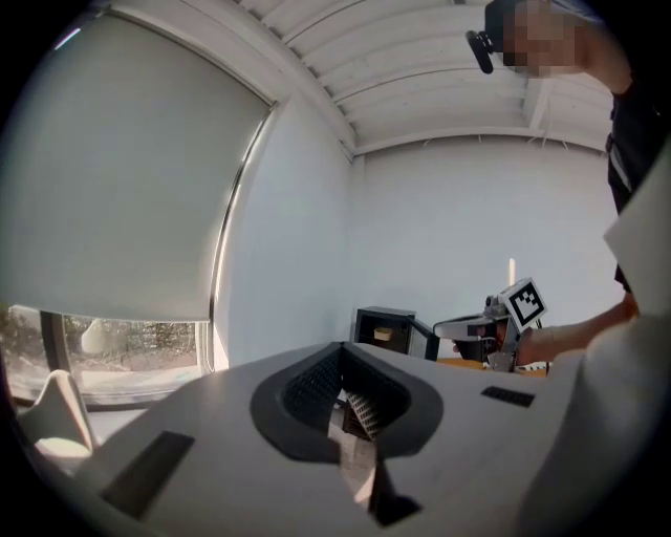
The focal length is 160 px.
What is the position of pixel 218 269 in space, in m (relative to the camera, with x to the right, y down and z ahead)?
(-0.648, 0.013, 0.744)

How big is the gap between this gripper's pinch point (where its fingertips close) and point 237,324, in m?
0.79

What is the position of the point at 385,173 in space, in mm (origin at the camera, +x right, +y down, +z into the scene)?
(510, -995, 1507)

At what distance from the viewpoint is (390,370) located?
6.7 cm

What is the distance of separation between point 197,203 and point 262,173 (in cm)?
38.9

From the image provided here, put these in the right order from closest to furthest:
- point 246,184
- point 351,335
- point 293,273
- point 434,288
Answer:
point 246,184, point 293,273, point 434,288, point 351,335

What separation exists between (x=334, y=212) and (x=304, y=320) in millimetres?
972

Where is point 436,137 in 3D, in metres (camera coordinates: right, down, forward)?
(1.059, -1.378, 1.242)

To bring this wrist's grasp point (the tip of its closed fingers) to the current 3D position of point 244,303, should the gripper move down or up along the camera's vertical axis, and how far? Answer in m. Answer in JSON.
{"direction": "down", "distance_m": 0.132}

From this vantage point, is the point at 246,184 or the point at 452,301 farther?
the point at 452,301

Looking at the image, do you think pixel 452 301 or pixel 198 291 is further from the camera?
pixel 452 301

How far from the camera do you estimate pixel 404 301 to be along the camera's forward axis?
1251 millimetres

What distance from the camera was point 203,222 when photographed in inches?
26.22

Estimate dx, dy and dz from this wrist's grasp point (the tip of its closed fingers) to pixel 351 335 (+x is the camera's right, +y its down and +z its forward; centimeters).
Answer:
(12.6, 59.3, 130.5)

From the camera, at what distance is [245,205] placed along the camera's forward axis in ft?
2.34

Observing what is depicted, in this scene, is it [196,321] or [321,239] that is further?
[321,239]

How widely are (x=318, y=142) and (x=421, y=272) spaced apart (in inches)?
56.38

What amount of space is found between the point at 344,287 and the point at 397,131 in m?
1.72

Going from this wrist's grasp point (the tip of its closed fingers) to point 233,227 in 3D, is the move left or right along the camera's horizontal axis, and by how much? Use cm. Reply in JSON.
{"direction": "left", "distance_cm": 56.2}

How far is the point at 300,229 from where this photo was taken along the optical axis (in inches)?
41.53

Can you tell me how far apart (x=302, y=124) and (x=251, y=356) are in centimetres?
164.5

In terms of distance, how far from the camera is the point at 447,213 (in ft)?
3.78

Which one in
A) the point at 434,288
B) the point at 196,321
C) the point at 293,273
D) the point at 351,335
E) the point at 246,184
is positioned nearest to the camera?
the point at 196,321

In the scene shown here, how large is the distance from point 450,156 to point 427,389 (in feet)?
6.26

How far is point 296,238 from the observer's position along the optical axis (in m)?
1.02

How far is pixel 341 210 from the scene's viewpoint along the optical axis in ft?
4.92

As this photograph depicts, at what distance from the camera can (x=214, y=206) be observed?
2.316 ft
